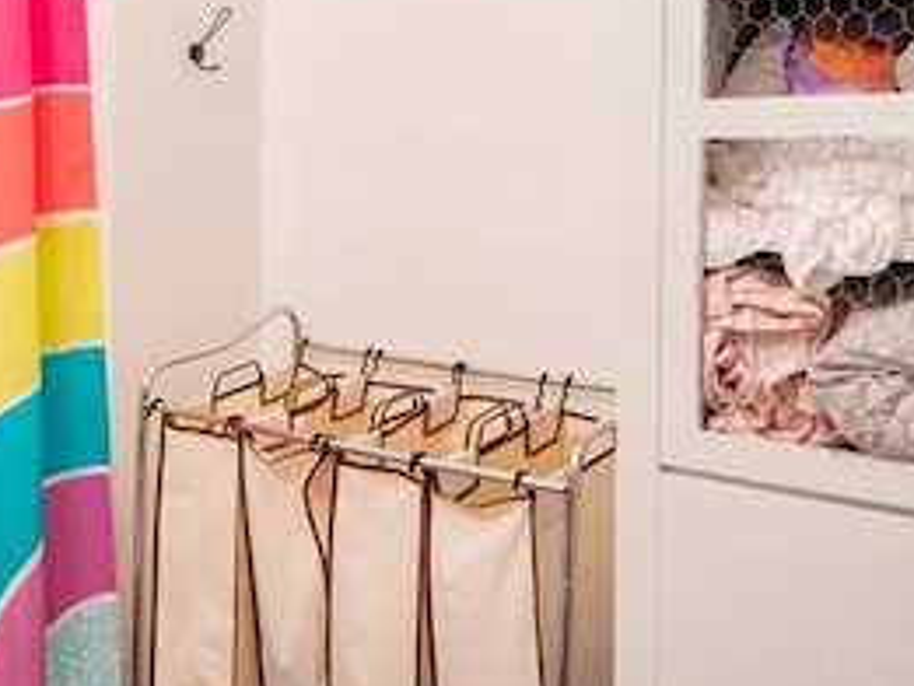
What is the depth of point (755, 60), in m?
1.450
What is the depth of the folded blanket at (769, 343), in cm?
140.7
